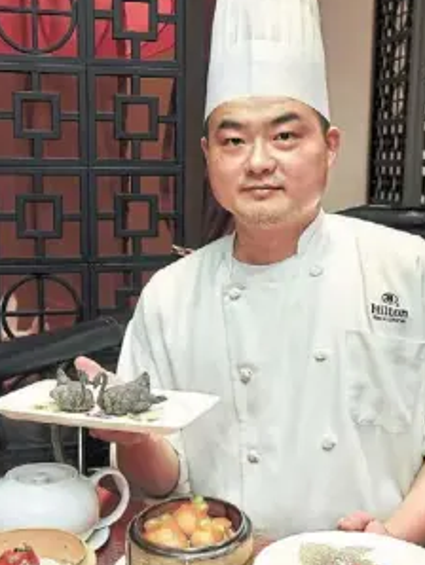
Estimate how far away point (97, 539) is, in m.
1.12
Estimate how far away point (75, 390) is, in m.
1.02
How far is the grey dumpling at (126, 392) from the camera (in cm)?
101.3
